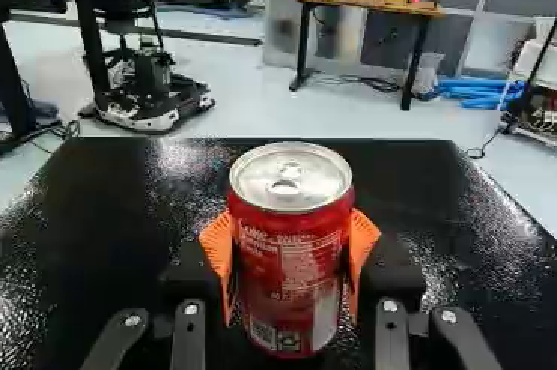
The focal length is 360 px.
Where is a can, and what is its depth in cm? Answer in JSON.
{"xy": [292, 191], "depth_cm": 15.7}
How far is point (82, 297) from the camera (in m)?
0.23
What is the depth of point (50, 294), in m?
0.23
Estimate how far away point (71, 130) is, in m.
2.02
